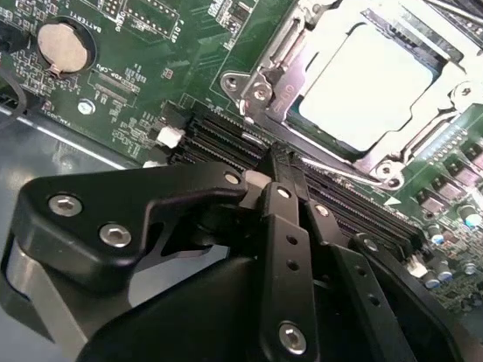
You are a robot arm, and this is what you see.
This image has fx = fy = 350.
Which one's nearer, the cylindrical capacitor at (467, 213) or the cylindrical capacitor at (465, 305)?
The cylindrical capacitor at (467, 213)

